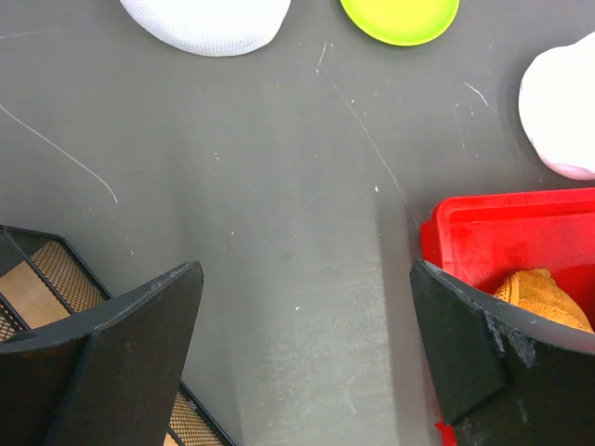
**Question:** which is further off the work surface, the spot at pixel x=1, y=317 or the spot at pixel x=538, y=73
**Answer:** The spot at pixel x=1, y=317.

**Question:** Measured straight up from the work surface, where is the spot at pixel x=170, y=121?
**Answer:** 0.0 cm.

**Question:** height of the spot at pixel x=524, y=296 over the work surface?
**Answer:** 4.7 cm.

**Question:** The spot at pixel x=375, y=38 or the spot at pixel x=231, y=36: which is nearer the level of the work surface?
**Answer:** The spot at pixel x=375, y=38.

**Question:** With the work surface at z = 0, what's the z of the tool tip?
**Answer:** 24.8 cm.

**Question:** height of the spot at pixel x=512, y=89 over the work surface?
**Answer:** 0.0 cm.

